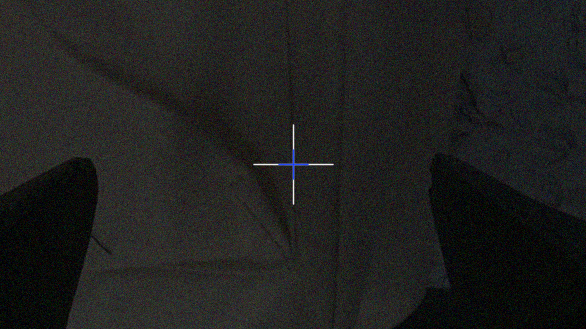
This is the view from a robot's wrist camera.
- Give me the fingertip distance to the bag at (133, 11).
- about 9.0 centimeters
